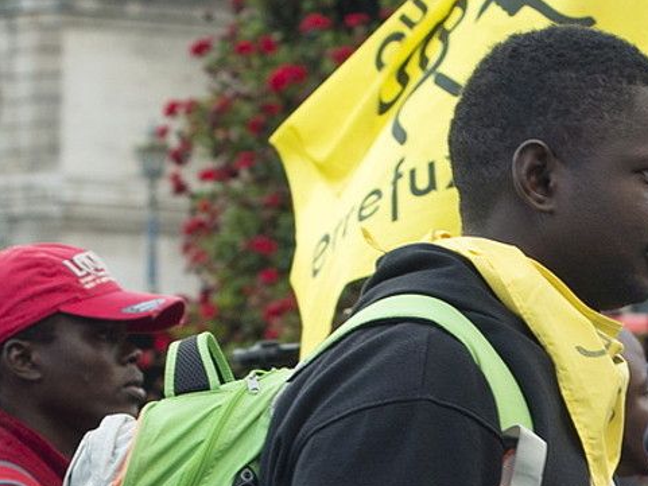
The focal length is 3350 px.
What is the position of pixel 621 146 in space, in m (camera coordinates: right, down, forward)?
(0.33, -0.11, 3.71)

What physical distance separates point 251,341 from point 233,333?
61 cm

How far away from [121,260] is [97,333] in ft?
119

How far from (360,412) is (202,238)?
1496cm

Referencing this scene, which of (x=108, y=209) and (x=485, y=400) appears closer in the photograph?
(x=485, y=400)

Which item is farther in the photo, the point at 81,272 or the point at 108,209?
the point at 108,209

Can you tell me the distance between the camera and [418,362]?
11.2ft

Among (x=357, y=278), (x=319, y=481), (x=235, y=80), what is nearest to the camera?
(x=319, y=481)

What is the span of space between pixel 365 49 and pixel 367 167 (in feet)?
1.26

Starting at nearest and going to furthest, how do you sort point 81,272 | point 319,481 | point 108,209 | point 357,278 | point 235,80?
point 319,481, point 81,272, point 357,278, point 235,80, point 108,209

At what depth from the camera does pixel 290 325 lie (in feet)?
55.8

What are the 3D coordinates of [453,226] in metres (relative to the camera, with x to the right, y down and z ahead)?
(0.28, -0.03, 7.22)

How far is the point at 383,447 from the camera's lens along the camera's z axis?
11.1 feet

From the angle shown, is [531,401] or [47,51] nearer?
[531,401]

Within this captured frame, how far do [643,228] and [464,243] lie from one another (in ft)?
0.70

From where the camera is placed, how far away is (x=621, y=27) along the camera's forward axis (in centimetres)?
746

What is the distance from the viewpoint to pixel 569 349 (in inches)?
141

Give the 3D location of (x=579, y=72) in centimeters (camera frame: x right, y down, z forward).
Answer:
(29, -19, 373)

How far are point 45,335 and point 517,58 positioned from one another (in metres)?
1.69

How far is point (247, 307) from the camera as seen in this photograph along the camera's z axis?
17.8m

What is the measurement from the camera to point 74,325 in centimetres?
530

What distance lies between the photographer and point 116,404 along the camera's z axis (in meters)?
5.33

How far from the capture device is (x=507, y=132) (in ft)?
12.2
